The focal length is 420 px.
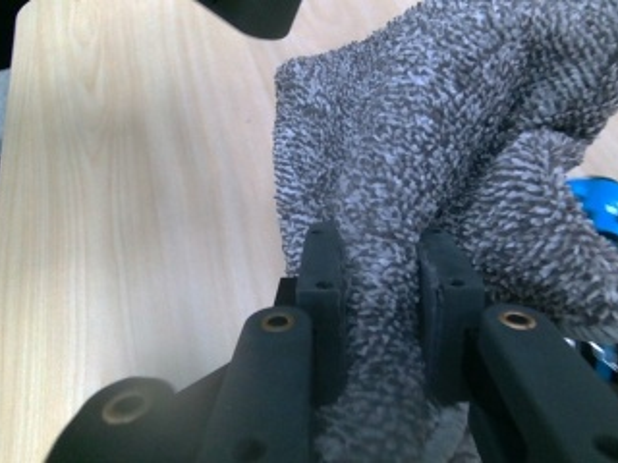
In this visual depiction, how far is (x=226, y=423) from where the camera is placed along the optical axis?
4.7cm

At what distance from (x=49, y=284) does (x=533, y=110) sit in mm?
254

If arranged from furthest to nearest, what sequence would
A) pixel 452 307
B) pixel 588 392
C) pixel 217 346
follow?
1. pixel 217 346
2. pixel 452 307
3. pixel 588 392

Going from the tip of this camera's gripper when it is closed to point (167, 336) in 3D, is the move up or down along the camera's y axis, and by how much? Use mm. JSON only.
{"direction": "down", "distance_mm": 45}

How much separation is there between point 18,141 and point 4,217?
6.7 centimetres

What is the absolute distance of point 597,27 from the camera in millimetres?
92

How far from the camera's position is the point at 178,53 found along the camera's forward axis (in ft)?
1.02

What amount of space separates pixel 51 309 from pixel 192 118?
138 mm

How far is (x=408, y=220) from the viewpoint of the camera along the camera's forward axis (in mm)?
91

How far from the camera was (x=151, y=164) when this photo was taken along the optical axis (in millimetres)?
266

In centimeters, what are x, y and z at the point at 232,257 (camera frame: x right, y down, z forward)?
(-3.9, 1.3, 21.9)

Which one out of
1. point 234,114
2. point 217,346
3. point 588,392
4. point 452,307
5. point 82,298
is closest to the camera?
point 588,392

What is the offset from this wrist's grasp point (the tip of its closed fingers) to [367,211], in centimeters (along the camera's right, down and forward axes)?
(-0.3, -1.1, -1.7)

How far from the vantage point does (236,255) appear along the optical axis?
21.9 cm

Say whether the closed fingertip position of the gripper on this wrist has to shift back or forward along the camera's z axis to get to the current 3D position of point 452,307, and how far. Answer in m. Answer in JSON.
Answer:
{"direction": "back", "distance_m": 0.043}

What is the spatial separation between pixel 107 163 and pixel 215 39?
11.8cm

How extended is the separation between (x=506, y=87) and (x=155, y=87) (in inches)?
10.45

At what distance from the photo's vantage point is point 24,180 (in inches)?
11.49

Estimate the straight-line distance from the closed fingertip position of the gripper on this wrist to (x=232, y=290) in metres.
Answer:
0.12

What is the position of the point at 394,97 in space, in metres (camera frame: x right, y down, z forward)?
(0.021, -0.032, 0.099)

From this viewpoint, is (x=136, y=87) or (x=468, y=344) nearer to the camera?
(x=468, y=344)

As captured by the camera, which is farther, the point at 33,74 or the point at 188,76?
the point at 33,74

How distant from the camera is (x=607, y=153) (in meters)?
0.19

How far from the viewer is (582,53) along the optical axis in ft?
0.30

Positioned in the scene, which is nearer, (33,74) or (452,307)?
(452,307)

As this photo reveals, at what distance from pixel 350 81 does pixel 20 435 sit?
0.22 m

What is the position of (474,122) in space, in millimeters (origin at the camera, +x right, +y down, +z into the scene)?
(39, -25, 95)
